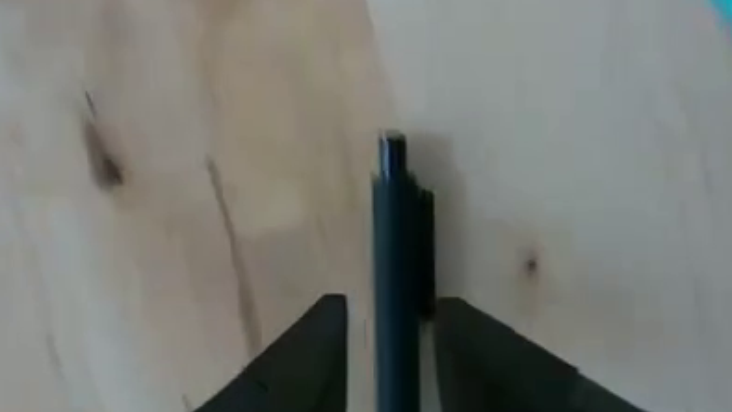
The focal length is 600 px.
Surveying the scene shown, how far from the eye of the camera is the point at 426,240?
0.428 ft

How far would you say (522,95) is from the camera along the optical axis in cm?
13.5

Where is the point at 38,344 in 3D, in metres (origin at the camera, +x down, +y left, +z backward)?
(0.034, 0.081, -0.144)

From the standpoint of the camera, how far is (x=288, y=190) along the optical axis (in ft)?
0.454

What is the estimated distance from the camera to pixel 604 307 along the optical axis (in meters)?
0.136

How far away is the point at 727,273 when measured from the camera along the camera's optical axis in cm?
13.4

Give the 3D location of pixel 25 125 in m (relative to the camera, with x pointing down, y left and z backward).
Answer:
(-0.019, 0.082, -0.141)

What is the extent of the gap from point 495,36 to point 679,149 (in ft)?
0.154

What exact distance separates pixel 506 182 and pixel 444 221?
16 mm

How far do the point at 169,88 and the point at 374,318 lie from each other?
0.232 ft

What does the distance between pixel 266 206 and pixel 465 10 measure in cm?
6.3

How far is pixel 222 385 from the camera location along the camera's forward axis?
0.142m

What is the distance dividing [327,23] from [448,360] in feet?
0.266

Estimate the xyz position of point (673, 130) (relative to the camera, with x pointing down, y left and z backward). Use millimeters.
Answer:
(-16, -67, -133)

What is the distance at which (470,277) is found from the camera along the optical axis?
0.135m

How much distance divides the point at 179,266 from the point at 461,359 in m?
0.080

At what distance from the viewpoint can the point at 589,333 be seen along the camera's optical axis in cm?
13.7

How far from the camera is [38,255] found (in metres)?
0.143
